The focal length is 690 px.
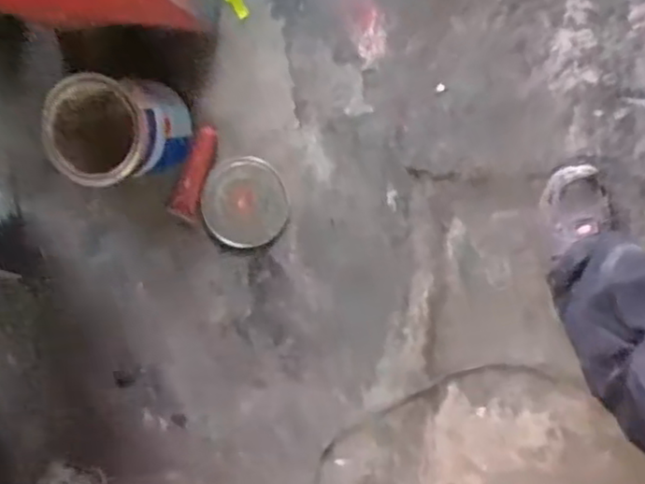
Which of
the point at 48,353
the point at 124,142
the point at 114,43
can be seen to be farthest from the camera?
the point at 48,353

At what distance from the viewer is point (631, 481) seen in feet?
3.852

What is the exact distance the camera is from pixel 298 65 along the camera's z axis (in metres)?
1.155

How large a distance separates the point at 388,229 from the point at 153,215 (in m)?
0.402

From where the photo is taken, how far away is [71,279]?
4.068 feet

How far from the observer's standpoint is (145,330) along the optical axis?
122.9 cm

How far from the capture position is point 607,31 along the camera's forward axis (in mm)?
1080

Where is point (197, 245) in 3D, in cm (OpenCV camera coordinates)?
(-21.7, 0.6, 119.3)

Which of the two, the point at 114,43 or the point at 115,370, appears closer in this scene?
the point at 114,43

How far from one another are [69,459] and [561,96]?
3.499 feet

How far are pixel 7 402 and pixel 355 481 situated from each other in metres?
0.625

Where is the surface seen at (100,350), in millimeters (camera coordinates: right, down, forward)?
(-409, 201, 1263)

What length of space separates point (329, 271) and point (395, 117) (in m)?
0.283

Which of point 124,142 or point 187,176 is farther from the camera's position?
point 187,176

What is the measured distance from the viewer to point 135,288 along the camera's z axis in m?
1.217

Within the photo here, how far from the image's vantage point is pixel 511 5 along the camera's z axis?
1.085 meters

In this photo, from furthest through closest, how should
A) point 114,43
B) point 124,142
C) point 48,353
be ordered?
point 48,353 → point 114,43 → point 124,142

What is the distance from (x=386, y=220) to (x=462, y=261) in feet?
0.487

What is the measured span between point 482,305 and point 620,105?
393mm

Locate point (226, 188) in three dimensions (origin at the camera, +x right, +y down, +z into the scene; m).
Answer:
(-0.163, -0.091, 1.166)

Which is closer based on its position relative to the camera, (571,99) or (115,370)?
(571,99)

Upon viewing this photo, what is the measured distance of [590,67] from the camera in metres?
1.091

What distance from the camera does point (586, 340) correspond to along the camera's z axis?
0.844 metres
